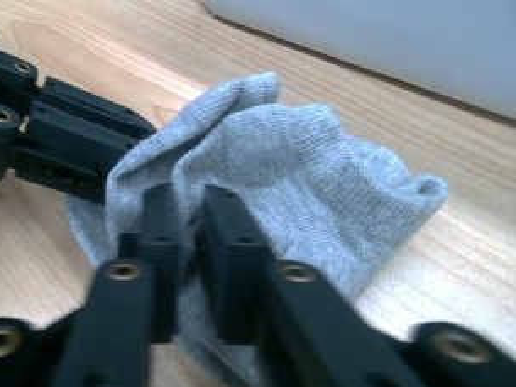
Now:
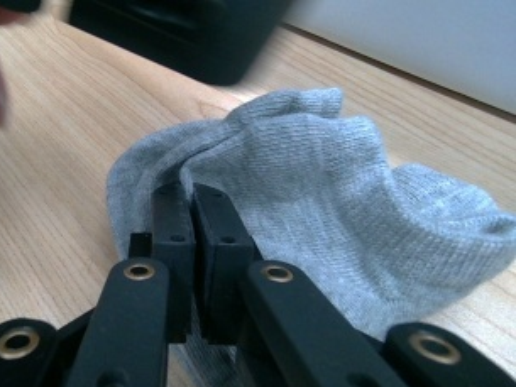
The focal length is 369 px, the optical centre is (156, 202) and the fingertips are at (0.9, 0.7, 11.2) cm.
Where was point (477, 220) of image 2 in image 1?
[416, 183]
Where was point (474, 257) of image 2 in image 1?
[422, 216]
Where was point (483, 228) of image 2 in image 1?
[418, 190]
